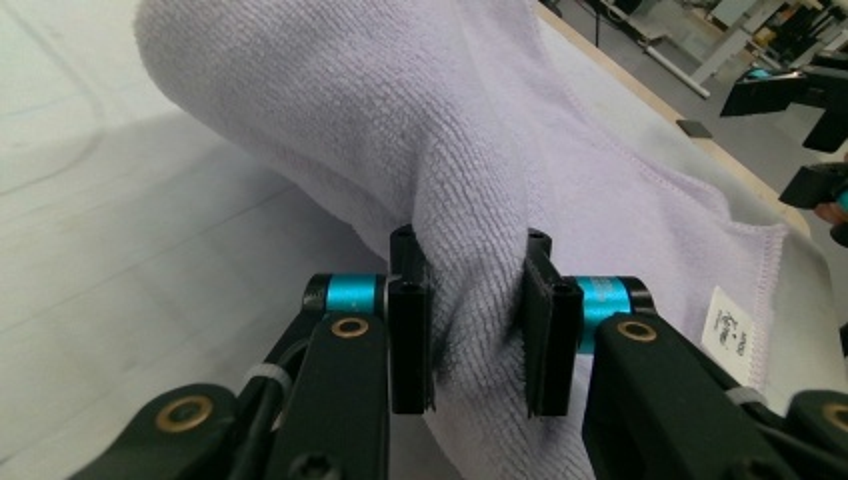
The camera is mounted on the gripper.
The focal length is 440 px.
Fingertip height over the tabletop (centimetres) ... 3
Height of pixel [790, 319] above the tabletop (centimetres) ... 0
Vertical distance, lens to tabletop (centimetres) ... 11
